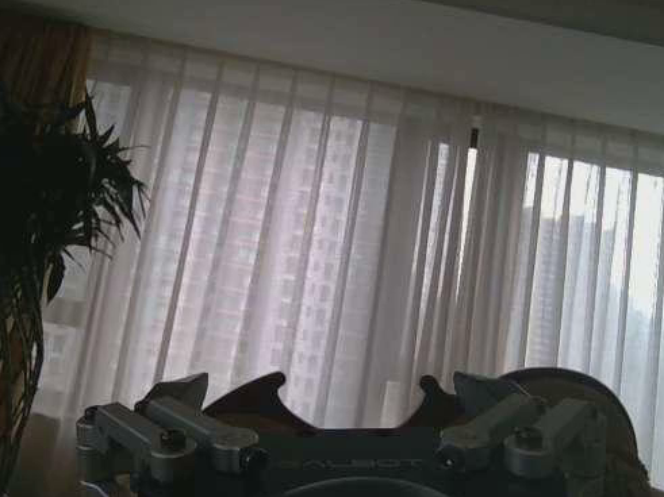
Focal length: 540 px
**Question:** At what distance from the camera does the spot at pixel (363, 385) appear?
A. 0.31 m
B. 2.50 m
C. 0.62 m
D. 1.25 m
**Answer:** B.

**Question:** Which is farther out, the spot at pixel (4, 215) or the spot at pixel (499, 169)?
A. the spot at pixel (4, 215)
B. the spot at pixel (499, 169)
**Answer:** B.

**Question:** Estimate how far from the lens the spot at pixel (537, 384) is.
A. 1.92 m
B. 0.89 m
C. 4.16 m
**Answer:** A.

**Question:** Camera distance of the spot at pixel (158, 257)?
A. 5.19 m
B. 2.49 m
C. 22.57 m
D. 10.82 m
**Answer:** B.

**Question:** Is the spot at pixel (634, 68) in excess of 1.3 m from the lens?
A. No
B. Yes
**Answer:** B.

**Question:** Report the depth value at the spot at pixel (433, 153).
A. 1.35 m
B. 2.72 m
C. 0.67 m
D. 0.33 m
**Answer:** B.

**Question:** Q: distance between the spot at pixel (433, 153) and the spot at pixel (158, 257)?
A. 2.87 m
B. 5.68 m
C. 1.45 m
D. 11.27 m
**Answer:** C.

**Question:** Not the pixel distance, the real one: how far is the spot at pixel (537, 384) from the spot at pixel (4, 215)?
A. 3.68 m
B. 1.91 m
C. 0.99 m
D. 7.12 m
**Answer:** B.

